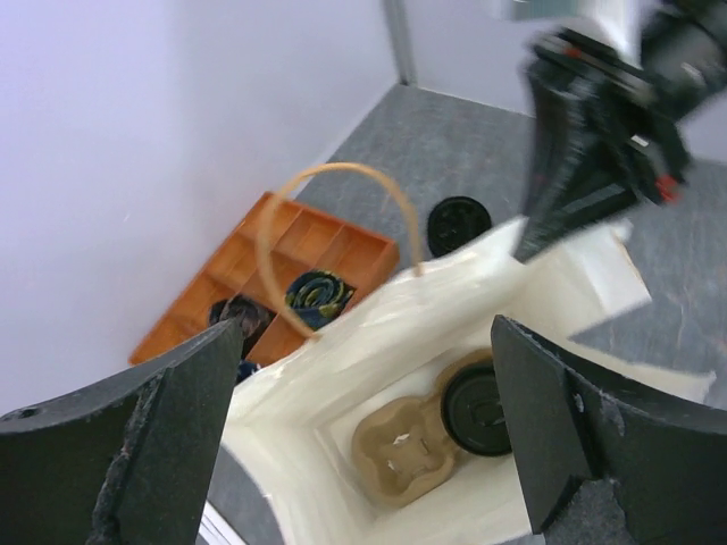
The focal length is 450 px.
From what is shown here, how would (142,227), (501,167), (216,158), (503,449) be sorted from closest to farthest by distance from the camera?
(503,449)
(142,227)
(216,158)
(501,167)

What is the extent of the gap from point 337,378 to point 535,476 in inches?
10.70

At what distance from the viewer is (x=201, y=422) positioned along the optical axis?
0.113 m

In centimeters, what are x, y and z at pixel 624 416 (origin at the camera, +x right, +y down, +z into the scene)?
(4.2, 2.3, 7.2)

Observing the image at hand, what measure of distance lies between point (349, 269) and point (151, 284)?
296 mm

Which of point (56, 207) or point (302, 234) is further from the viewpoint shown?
point (302, 234)

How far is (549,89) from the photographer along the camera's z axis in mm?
226

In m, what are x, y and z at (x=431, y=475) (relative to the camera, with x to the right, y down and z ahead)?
(0.066, 0.217, 0.478)

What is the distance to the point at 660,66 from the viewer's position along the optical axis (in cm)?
21.1

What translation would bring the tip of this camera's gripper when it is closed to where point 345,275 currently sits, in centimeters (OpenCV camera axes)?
(-3.6, -1.7, 53.9)

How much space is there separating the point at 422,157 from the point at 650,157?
1.902 ft

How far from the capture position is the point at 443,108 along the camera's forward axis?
0.838 m

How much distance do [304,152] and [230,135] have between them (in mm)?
166

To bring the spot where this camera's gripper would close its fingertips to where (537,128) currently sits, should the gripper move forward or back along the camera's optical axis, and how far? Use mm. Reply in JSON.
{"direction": "forward", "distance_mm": 111}

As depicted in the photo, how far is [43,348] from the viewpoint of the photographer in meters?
0.569

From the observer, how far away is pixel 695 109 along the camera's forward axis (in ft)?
0.723

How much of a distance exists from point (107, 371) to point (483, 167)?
670 mm

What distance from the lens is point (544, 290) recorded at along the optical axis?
12.70 inches

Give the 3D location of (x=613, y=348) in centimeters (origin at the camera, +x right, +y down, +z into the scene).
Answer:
(30.2, 9.1, 54.6)

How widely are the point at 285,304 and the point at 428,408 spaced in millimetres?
235

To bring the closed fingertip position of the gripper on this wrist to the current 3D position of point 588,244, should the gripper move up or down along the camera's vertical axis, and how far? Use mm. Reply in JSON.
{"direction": "up", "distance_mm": 38}

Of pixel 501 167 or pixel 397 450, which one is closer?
pixel 397 450

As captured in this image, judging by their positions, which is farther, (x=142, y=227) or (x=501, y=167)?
(x=501, y=167)

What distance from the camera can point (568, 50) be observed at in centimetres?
22.3

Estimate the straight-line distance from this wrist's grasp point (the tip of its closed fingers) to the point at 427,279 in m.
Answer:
0.156

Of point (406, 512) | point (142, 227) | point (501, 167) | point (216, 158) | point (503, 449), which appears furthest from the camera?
point (501, 167)

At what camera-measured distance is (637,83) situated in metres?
0.198
